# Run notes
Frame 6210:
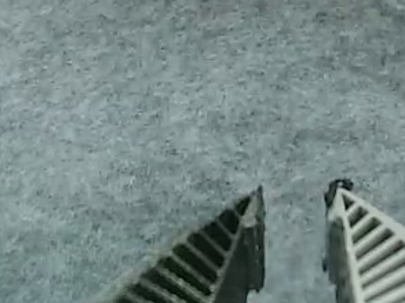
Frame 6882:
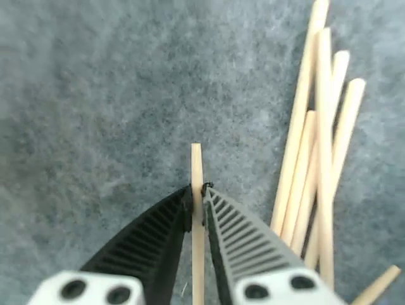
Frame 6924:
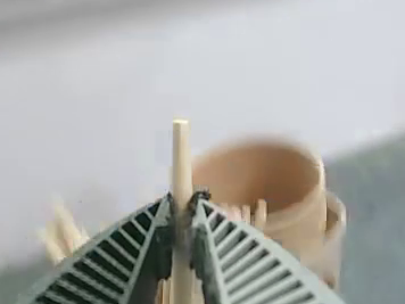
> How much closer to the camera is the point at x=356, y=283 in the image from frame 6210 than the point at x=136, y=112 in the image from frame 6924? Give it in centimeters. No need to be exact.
39 centimeters
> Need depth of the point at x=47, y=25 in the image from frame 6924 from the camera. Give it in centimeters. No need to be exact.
41 centimeters
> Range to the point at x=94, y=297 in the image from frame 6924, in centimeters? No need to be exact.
10 centimeters
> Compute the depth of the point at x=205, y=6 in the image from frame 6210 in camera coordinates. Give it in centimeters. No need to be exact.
26 centimeters
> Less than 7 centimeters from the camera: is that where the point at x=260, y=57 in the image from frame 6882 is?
No
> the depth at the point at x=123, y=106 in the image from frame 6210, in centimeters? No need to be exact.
23 centimeters
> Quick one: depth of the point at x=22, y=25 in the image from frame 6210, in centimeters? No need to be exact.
27 centimeters
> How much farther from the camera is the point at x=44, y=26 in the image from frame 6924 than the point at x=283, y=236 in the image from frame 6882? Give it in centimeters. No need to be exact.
28 centimeters
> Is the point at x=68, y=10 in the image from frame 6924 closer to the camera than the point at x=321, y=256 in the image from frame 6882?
No
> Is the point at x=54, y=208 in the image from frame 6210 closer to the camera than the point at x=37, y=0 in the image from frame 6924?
Yes
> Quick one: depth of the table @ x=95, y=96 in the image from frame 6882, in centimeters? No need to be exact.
13 centimeters
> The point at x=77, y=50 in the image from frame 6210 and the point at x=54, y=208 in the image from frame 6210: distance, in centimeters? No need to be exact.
7 centimeters
